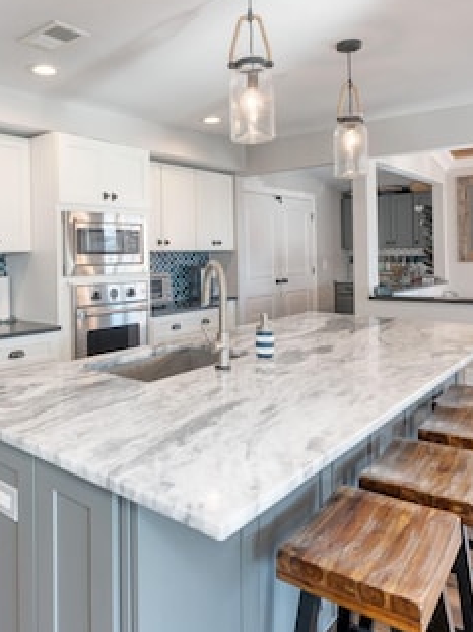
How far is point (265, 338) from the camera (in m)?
2.28
